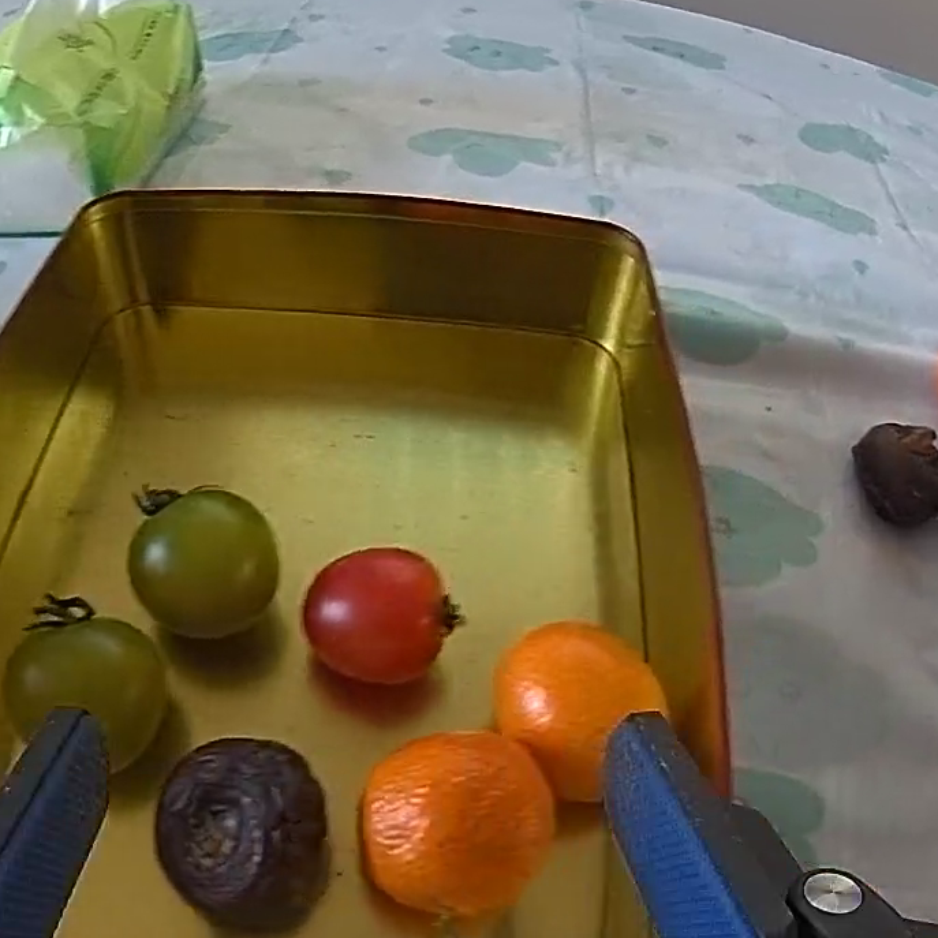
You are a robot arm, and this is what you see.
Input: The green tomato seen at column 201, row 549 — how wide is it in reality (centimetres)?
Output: It measures about 3.6 centimetres.
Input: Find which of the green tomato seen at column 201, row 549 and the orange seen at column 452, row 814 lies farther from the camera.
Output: The more distant is the green tomato.
